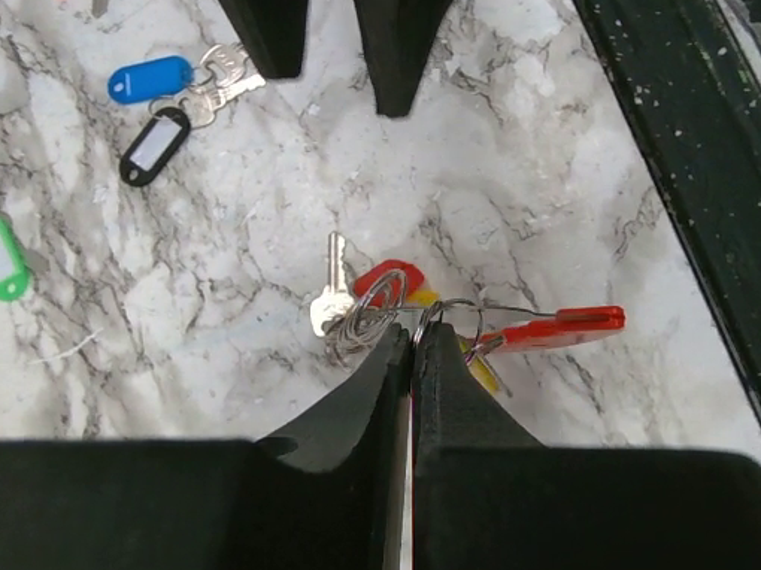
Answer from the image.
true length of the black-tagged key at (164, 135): 5 cm
